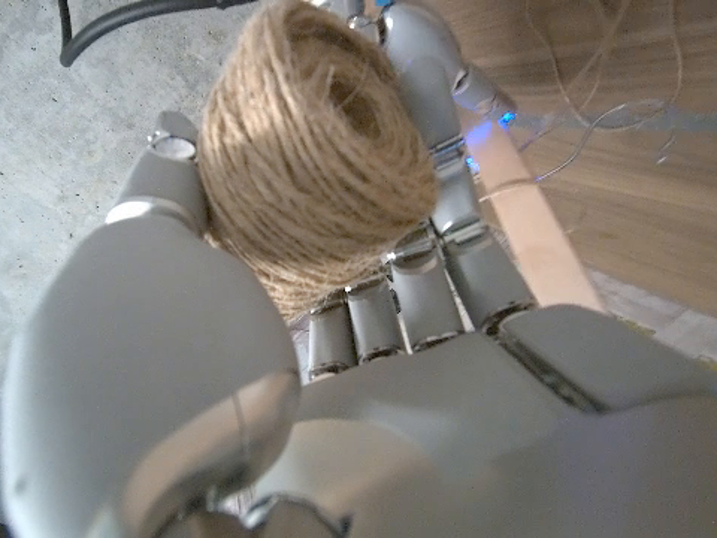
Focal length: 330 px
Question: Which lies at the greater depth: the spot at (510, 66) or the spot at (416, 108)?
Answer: The spot at (510, 66).

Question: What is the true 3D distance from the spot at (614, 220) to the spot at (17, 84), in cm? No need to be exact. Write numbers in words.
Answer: One hundred four centimetres.

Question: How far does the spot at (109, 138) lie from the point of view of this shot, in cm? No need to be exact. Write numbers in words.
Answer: Sixty-seven centimetres.

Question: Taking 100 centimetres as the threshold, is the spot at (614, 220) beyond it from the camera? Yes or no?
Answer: No.

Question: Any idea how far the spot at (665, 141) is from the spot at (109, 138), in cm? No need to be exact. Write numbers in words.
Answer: Ninety-one centimetres.

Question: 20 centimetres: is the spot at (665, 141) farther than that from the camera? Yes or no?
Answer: Yes.

